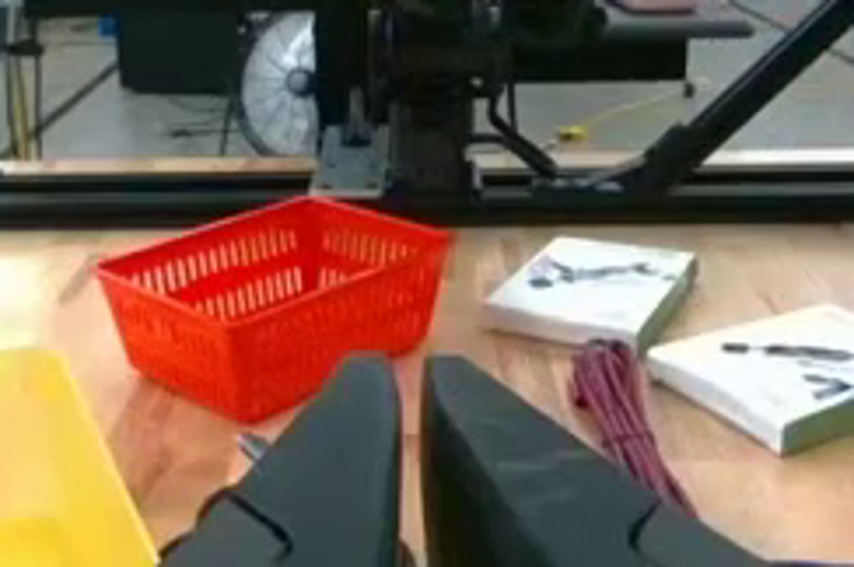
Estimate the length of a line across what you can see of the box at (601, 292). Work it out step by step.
True span: about 9.5 cm
Edge pixels: (504, 283), (682, 301)
Span in pixels = sqrt((682 - 504)^2 + (301 - 283)^2) = 179 px
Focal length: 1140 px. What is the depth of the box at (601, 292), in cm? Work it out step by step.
Distance from the camera = focal length * true span / span in pixels = 1140 * 9.5 / 179 = 60.5 cm
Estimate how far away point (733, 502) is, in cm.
45.9
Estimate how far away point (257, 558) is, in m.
0.066
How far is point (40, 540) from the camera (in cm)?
42.4
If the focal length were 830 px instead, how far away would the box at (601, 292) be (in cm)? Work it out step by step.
Distance from the camera = focal length * true span / span in pixels = 830 * 9.5 / 179 = 44.1 cm
